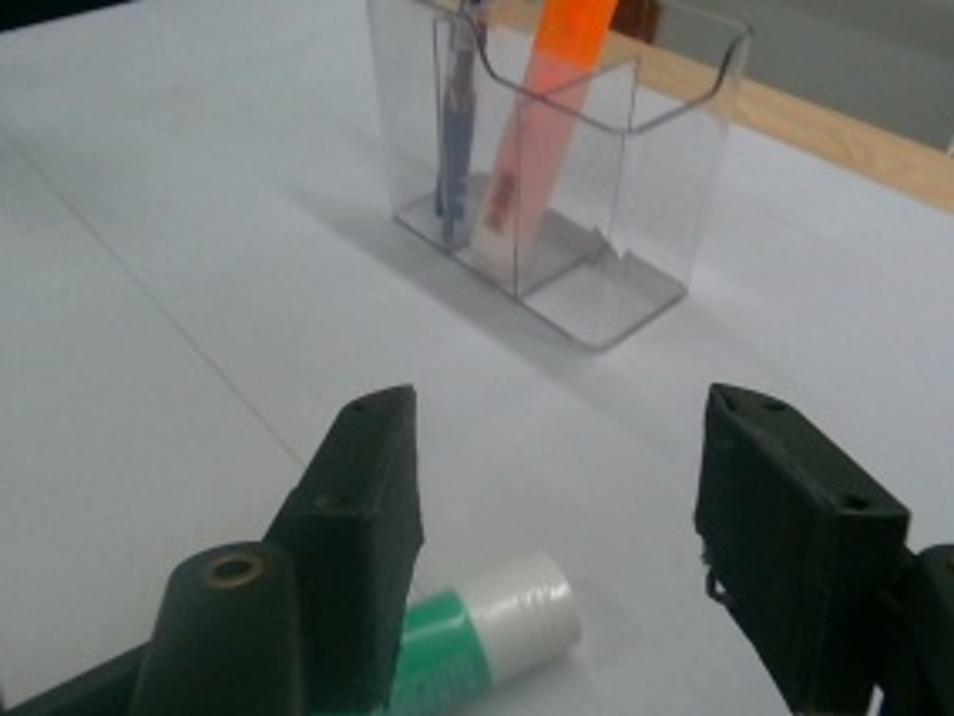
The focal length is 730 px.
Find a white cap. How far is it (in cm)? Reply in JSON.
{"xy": [518, 600], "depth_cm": 17.5}
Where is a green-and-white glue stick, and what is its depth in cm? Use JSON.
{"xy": [485, 630], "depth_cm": 17.0}
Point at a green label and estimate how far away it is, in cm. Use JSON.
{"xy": [441, 677], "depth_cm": 16.5}
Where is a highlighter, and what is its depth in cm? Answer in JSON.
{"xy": [505, 247], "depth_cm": 27.4}
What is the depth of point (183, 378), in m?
0.260
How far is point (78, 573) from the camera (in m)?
0.206
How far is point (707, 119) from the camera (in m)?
0.226
